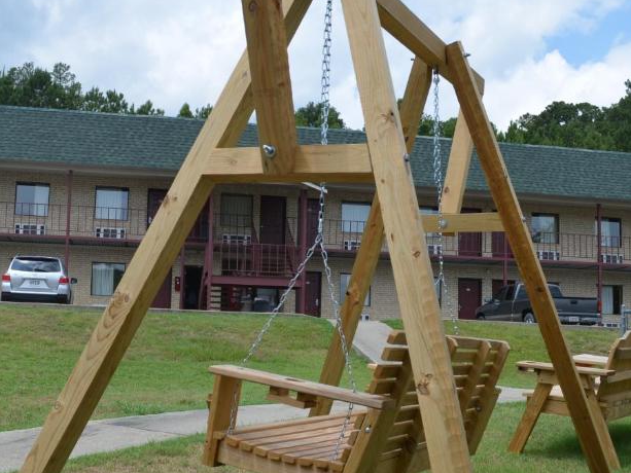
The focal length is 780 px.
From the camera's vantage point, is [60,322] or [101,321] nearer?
[101,321]

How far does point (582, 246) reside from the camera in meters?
31.0

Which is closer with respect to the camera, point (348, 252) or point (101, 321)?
point (101, 321)

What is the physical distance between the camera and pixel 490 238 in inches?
1188

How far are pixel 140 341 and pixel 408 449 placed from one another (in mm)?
12835

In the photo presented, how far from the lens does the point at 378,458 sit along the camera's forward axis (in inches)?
124

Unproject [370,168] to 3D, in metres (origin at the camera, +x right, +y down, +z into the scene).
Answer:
(0.21, -0.26, 3.03)

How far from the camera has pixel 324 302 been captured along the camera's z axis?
92.1ft

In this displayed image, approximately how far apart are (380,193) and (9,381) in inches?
345

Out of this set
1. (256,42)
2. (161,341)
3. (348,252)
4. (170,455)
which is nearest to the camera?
(256,42)

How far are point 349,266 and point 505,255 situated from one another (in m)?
5.72

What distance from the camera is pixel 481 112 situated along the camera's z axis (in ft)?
14.6

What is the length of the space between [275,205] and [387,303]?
5.38m

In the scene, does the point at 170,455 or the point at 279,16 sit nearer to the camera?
the point at 279,16

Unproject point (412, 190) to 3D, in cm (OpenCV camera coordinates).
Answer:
(35, -16, 288)

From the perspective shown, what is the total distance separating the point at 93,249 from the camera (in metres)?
26.7

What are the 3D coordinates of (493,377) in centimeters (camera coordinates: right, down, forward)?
(89, 71, 399)

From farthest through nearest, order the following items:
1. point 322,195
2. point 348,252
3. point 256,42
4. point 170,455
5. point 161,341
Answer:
point 348,252 → point 161,341 → point 170,455 → point 322,195 → point 256,42

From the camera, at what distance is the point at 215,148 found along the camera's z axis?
335 centimetres

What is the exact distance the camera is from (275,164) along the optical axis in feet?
10.5

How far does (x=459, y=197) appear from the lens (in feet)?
17.7

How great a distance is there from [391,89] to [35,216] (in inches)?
1006

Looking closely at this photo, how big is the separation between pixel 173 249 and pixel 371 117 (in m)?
0.99
